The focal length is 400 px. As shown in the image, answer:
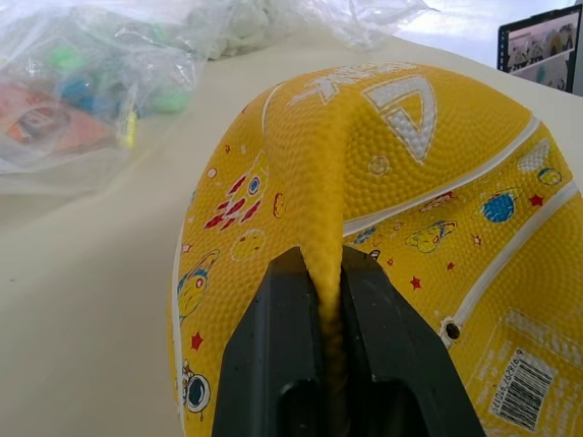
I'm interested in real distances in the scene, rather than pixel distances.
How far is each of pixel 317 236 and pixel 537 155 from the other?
0.400ft

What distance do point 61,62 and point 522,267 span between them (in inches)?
15.01

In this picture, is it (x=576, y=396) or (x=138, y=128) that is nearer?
(x=576, y=396)

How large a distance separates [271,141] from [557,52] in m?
1.001

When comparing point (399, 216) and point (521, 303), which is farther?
point (521, 303)

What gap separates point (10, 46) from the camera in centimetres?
37.2

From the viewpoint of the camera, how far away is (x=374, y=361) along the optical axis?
61 millimetres

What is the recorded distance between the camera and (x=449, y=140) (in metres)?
0.119

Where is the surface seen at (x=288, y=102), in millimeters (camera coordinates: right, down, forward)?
(-1, -30, 104)

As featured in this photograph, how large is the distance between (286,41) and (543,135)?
446 mm

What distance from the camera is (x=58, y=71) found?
0.340m

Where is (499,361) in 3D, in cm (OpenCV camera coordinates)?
(7.2, 4.9, 14.0)

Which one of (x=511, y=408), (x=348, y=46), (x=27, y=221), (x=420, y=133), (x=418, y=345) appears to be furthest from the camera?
(x=348, y=46)

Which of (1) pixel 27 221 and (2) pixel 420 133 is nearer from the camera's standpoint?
(2) pixel 420 133

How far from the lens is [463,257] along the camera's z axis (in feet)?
0.486

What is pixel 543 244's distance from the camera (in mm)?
152

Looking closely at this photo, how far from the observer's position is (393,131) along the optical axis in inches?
4.03

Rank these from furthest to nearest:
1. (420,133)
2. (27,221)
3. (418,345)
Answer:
(27,221)
(420,133)
(418,345)

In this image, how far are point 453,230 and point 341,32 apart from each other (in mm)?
458

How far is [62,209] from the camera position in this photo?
272 millimetres

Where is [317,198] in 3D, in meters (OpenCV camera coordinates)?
(0.005, -0.004, 0.079)

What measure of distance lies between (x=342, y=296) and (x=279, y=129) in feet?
0.155

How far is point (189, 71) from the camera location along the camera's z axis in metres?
0.404
